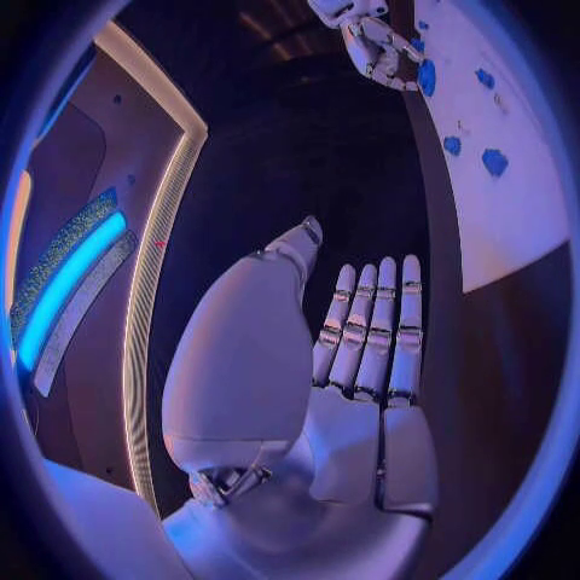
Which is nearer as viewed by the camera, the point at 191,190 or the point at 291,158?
the point at 291,158

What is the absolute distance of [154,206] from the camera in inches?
43.76

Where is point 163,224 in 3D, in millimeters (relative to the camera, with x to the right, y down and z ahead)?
(-1213, -501, 1217)

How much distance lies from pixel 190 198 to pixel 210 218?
48.3 cm

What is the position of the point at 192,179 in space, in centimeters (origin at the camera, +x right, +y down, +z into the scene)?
(-100.0, -89.2, 132.3)

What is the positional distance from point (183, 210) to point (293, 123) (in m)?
1.136

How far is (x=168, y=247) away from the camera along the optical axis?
1.267 metres

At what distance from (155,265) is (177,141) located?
1022mm

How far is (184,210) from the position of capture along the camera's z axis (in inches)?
49.66

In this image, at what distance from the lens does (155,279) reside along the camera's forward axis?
1.214m

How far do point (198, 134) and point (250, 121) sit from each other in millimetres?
718

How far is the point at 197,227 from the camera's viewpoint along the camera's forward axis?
1110 millimetres

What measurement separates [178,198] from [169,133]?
581mm

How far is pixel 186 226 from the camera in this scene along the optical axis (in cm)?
118.6

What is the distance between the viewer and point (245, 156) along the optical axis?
102.7 centimetres

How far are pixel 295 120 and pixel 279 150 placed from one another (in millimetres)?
238

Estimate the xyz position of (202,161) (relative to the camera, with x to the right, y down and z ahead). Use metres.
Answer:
(-0.916, -1.052, 1.325)

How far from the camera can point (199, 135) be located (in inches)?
52.21

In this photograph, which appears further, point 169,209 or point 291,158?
point 169,209

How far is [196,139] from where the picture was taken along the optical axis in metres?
1.305
